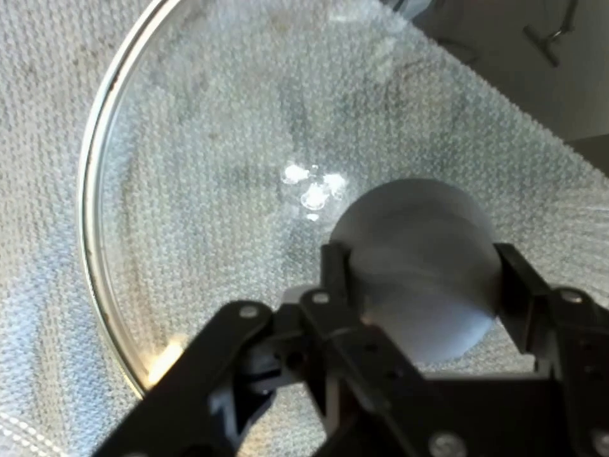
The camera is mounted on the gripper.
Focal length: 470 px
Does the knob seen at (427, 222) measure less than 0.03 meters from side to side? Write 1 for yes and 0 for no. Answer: 0
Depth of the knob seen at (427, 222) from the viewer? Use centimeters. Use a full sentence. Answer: From where the picture was taken, the knob seen at (427, 222) is about 15.1 centimeters away.
